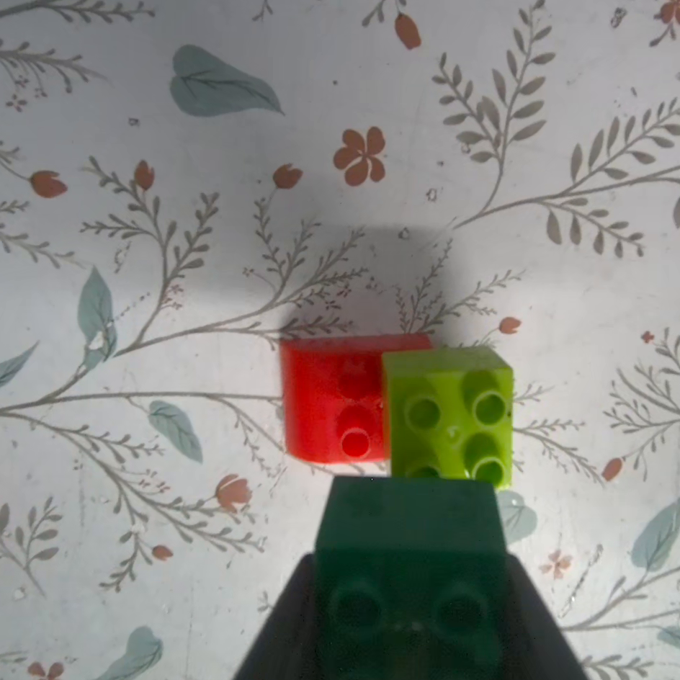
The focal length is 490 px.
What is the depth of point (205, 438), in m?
0.16
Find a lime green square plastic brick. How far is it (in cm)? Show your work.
Location: (446, 390)
Endpoints: (387, 418), (511, 418)
Size in pixels = 511 − 387 = 124 px
Physical size ≈ 3.1 cm
Depth = focal length × physical size ÷ size in pixels = 490 × 3.1 ÷ 124 = 12.2 cm
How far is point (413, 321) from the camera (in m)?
0.16
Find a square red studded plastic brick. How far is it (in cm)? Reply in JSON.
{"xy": [331, 369], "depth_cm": 13.7}
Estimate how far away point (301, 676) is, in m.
0.07
